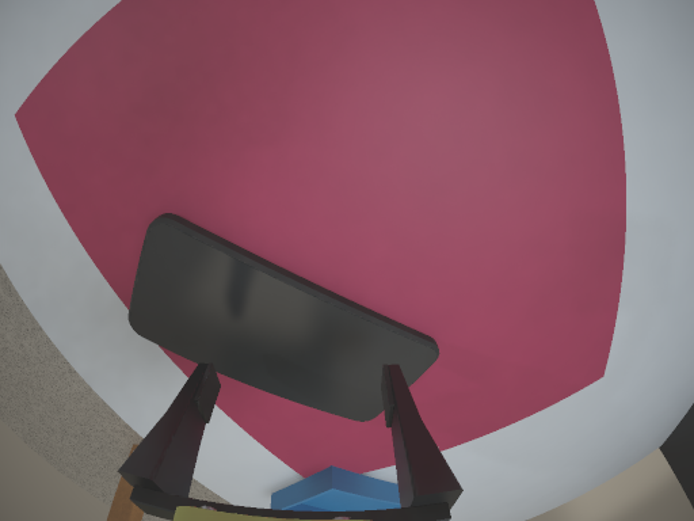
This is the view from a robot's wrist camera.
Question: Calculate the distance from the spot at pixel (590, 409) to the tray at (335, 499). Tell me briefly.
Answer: Just about 25.6 centimeters.

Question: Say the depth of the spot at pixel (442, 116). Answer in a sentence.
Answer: It's roughly 10.9 centimeters from the lens.

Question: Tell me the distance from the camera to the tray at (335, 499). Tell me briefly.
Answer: 25.4 centimeters, roughly.

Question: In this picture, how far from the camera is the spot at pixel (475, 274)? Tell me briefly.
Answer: 14.2 centimeters.

